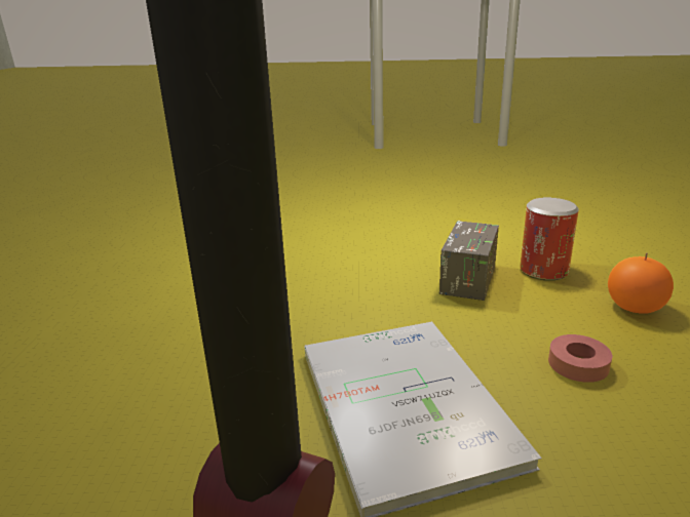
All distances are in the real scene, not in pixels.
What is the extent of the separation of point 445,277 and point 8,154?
1531 mm

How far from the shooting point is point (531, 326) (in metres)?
0.673

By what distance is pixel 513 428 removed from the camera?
49.0cm

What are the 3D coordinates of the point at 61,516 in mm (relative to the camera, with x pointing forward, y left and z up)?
(448, 232, -212)

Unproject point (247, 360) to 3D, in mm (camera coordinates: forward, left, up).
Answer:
(259, 47, -49)

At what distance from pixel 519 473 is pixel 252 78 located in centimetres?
40.5

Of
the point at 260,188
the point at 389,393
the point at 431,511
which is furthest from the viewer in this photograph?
the point at 389,393

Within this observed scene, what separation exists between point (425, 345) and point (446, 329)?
6.6 centimetres

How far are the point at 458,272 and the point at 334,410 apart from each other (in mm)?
301

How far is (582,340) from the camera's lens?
607 mm

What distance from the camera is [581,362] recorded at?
1.865 feet

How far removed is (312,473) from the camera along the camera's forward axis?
0.303 meters

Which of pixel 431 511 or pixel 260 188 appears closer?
pixel 260 188

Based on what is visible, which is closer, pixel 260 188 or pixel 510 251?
pixel 260 188

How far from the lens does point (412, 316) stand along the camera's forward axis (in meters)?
0.709

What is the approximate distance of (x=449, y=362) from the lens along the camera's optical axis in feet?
1.927

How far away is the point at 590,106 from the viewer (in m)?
2.219

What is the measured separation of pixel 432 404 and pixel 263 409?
292 mm

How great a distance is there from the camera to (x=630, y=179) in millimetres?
1244

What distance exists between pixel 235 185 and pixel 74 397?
47.4cm

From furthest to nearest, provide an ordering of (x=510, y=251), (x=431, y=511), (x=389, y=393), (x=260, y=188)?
(x=510, y=251) → (x=389, y=393) → (x=431, y=511) → (x=260, y=188)

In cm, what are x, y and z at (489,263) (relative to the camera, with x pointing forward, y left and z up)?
(73.5, -20.3, -0.7)

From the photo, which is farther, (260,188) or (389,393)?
(389,393)
